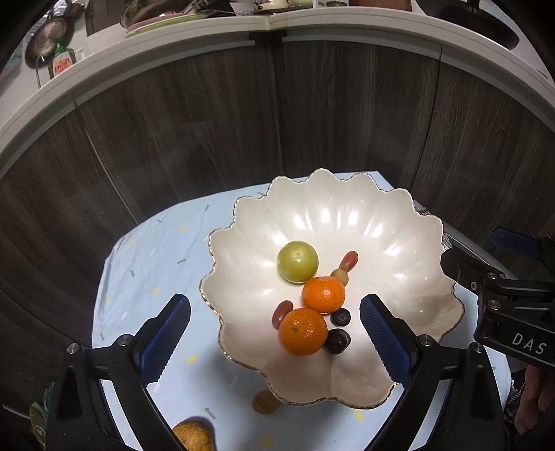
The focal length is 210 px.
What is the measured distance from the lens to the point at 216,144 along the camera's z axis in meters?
0.444

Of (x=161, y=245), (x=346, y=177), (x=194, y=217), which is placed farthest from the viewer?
(x=346, y=177)

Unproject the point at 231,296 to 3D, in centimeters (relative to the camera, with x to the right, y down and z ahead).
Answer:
(-4.6, 6.3, 21.2)

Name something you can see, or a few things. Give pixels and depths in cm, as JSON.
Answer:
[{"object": "smooth green fruit", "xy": [297, 261], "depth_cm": 22.4}, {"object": "glossy white scalloped bowl", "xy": [392, 222], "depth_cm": 26.1}]

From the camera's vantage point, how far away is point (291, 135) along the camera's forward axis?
53.5cm

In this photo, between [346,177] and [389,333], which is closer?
[389,333]

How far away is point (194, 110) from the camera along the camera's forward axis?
1.171 ft

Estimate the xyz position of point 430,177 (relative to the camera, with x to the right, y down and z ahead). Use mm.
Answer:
(303, -114, 322)

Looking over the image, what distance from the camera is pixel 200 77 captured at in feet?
1.047

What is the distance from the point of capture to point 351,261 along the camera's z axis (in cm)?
24.6

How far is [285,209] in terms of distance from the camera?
29.0 cm

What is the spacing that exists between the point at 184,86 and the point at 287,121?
0.290 metres

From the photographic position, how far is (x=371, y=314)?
0.094 m

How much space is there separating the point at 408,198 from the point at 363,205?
0.067 m

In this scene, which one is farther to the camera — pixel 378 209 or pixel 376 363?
pixel 378 209

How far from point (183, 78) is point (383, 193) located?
40.5 centimetres

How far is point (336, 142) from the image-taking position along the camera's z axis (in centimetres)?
44.7

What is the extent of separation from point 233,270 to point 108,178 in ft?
1.016
